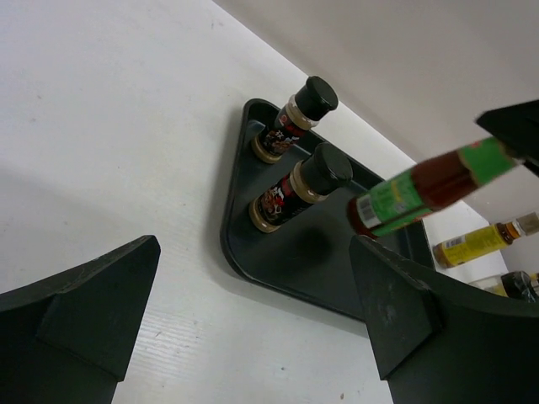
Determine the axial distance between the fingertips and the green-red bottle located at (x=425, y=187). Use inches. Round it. 5 in.
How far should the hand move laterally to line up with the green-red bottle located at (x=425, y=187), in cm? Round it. Right 16 cm.
